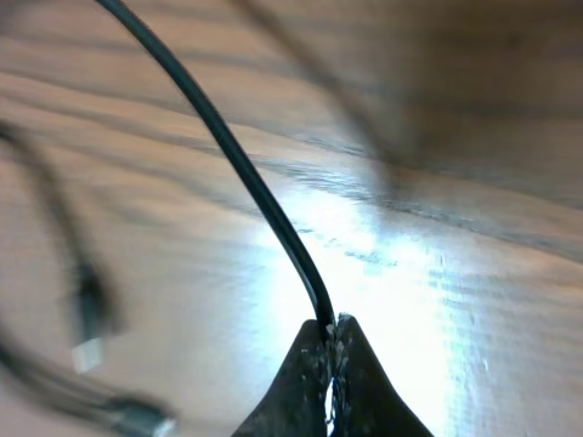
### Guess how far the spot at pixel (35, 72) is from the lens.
14.5 cm

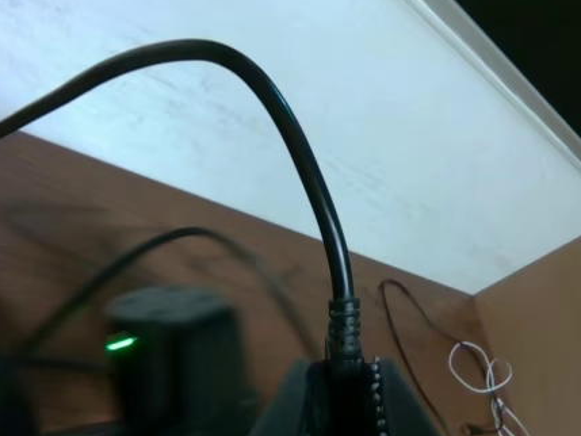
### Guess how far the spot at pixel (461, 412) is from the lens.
71.6 cm

